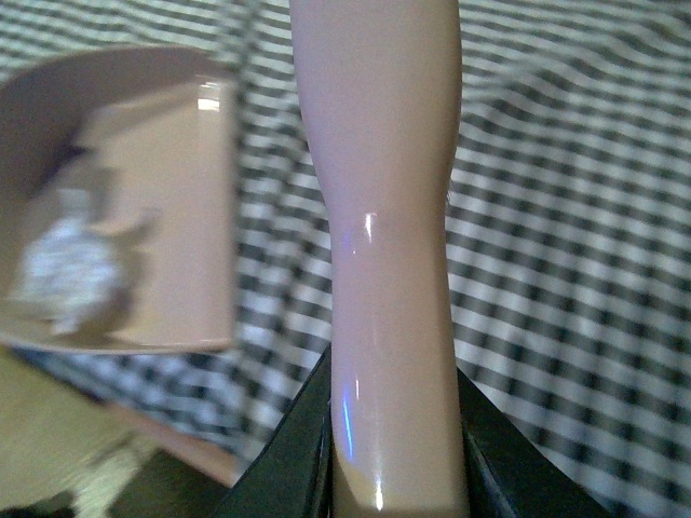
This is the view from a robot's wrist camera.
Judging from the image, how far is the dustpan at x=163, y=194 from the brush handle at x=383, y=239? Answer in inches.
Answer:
roughly 9.9 inches
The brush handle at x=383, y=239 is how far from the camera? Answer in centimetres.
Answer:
Close to 7.9 centimetres.
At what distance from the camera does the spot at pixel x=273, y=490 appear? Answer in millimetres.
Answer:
It's roughly 60 millimetres from the lens.
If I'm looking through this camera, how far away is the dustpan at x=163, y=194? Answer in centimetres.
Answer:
29.1 centimetres.
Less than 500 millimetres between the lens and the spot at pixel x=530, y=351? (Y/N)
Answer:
Y
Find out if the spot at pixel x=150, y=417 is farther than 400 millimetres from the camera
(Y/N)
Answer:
N
